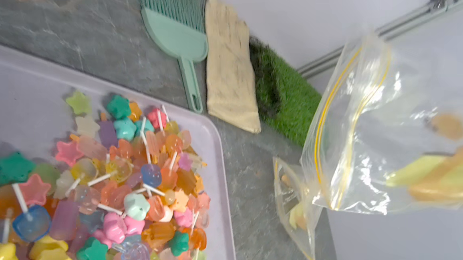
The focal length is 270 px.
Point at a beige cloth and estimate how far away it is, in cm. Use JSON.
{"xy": [232, 105], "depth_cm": 45.2}
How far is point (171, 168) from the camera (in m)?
0.282
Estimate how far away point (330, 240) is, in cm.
63.7
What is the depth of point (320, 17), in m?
0.646
